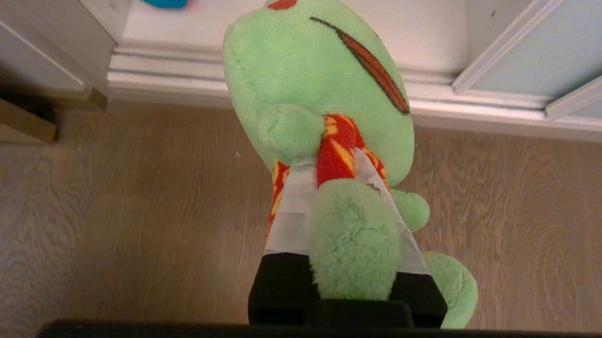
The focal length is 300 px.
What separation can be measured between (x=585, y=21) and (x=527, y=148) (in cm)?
32.7

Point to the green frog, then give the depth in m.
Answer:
(310, 70), 0.132 m

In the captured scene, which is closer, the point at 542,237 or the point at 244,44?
the point at 244,44

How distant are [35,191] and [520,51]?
97.1cm

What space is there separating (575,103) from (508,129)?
0.414 ft

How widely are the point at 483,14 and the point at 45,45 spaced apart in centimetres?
80.9

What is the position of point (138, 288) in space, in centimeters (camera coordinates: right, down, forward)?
(-32.4, 23.7, 59.8)

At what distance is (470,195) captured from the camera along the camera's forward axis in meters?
0.664

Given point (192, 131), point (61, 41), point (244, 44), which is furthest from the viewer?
point (192, 131)

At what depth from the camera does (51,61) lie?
54.6cm

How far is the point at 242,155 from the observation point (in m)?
0.668

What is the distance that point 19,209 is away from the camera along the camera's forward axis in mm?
627

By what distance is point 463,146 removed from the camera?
0.688 meters

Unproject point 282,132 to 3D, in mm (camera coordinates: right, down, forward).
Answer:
(-7, -14, 112)

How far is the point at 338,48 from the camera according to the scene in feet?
0.449

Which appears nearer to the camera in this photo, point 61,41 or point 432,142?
point 61,41

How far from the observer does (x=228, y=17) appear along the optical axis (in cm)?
65.3

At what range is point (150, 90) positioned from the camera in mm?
654

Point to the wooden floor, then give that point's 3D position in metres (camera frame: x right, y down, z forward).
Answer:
[118,211], at (-0.386, 0.087, 0.632)
